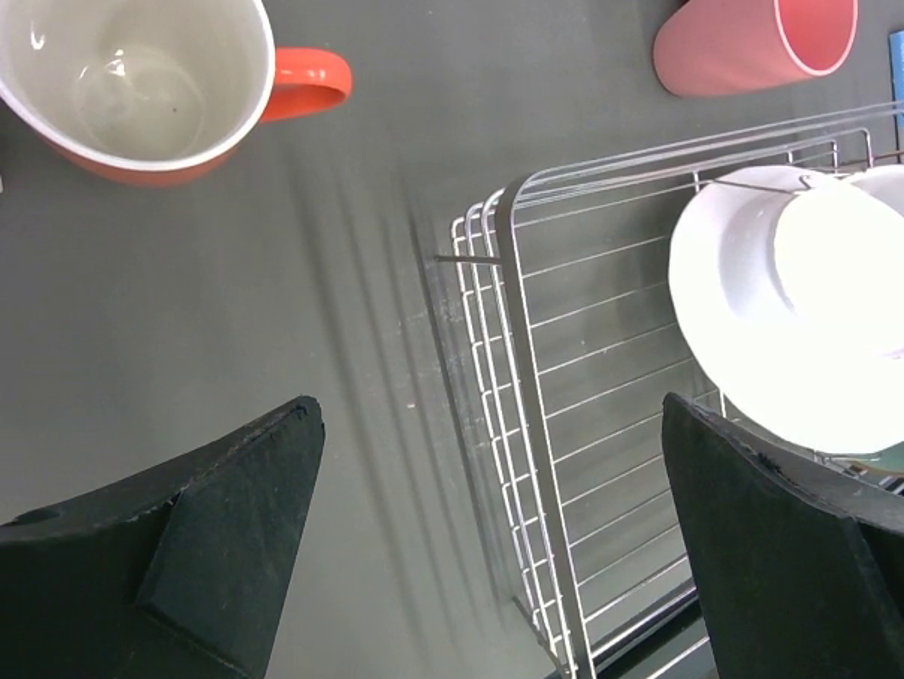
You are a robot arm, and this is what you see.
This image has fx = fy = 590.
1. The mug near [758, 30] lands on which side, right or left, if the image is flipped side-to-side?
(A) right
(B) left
(B) left
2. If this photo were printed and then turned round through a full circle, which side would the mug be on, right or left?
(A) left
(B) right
(B) right
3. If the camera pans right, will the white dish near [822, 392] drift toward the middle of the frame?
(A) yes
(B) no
(A) yes
